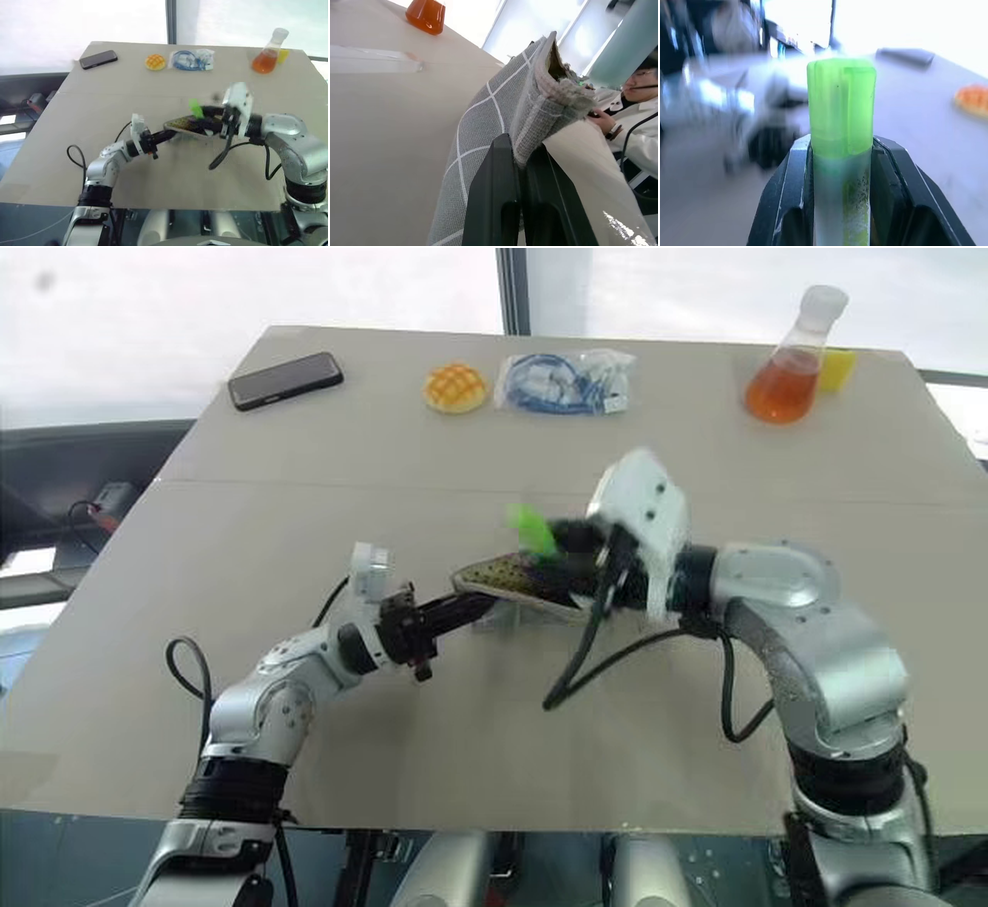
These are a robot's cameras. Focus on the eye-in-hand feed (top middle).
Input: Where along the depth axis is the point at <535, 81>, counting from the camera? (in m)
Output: Its depth is about 0.062 m.
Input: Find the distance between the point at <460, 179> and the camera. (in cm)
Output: Close to 9.7 cm.
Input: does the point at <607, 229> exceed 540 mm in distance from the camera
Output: No
